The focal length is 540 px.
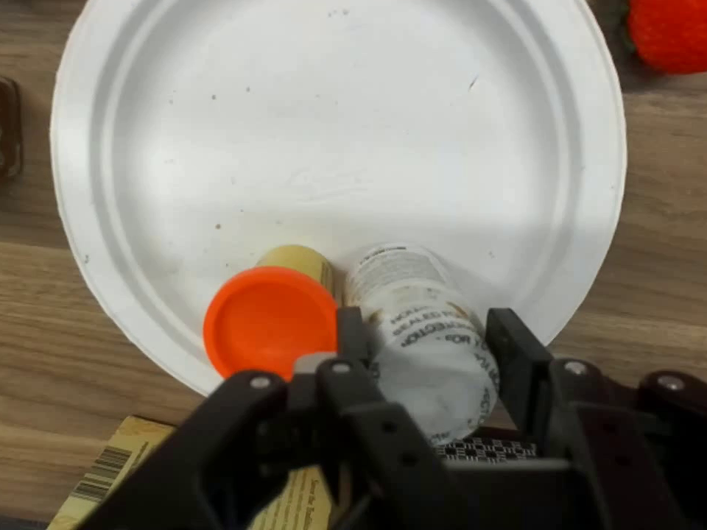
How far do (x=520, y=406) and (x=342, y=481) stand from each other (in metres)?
0.058

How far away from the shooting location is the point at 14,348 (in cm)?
26.5

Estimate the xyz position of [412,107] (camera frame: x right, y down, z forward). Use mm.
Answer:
(23, -62, 214)

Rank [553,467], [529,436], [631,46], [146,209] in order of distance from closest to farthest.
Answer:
[553,467], [529,436], [631,46], [146,209]

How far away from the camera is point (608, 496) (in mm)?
79

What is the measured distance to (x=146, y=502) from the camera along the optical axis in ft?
0.273

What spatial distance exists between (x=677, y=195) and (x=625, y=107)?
0.042 metres

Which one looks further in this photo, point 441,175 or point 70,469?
point 70,469

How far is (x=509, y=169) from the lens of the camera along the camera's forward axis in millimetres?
219

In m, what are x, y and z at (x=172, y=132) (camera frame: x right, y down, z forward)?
(-0.075, -0.055, 0.220)

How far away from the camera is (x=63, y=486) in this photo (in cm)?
29.3

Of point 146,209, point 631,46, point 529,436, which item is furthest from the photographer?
point 146,209

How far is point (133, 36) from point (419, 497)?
0.188 metres

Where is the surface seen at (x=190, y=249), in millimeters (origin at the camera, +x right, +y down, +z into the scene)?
(-73, -7, 237)

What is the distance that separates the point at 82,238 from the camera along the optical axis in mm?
217

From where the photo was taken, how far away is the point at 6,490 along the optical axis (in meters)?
0.297

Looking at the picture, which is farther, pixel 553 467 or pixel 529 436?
pixel 529 436

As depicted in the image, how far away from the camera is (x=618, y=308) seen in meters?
0.239

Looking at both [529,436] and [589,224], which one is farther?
[589,224]

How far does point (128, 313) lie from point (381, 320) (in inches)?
4.84

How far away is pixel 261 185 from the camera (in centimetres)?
22.7

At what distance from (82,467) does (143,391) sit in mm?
66

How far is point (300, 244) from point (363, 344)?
0.103 meters
